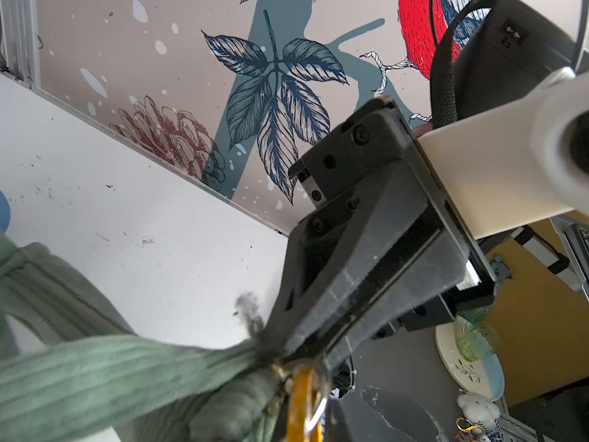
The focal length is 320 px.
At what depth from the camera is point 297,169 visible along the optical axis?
0.172 m

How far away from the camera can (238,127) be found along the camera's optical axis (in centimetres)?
71.9

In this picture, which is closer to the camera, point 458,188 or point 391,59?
point 458,188

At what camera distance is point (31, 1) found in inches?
26.50

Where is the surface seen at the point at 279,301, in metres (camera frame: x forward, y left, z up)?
(0.114, 0.005, -0.027)

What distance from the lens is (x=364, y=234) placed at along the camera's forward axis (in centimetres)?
11.0

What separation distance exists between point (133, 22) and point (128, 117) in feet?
0.652

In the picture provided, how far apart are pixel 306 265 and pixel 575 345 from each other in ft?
3.991

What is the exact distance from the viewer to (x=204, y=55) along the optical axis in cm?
65.0

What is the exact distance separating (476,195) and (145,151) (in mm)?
821

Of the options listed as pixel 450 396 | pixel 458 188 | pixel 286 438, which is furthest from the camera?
pixel 450 396

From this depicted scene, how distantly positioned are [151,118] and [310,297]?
0.777 m

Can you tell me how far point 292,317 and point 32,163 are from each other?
69.2cm

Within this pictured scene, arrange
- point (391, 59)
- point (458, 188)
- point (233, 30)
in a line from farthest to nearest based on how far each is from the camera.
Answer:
point (233, 30)
point (391, 59)
point (458, 188)

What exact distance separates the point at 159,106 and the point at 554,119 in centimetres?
77.3

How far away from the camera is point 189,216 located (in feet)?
2.235

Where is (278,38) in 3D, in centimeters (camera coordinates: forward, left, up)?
(59.6, 2.8, 31.2)

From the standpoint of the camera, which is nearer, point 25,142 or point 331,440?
point 331,440

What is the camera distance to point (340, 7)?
1.790 feet

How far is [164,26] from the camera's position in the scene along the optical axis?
0.638 metres

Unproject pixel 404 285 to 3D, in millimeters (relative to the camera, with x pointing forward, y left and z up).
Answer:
(115, -41, -22)

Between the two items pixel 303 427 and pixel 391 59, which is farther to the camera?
pixel 391 59

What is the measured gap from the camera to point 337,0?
21.34 inches
